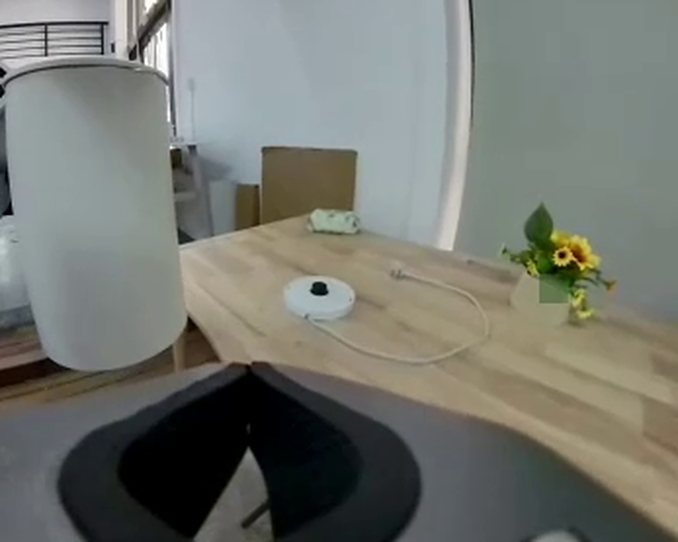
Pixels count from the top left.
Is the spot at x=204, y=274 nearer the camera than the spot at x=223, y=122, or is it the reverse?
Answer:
spot at x=204, y=274
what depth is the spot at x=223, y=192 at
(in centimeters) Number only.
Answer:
169
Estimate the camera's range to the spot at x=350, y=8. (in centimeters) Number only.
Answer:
91
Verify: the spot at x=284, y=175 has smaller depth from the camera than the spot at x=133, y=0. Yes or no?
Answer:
yes
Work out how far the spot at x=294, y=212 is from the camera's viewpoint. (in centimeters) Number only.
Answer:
144
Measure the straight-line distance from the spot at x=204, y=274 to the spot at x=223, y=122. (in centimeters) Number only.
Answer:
152
